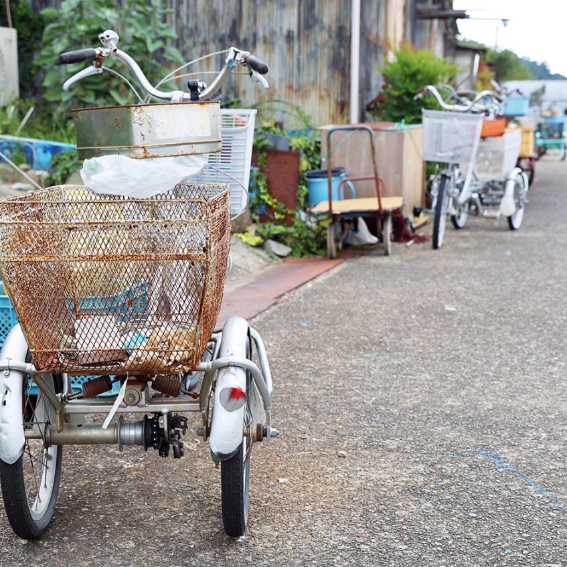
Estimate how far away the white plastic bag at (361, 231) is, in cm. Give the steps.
Edge pixels: (344, 239), (378, 239)
True span ≈ 33.6 cm
Apparent span = 378 - 344 = 34 px
Focal length ≈ 820 px
Distance from the camera = focal length × true span / apparent span = 820 × 33.6 / 34 = 810.4 cm
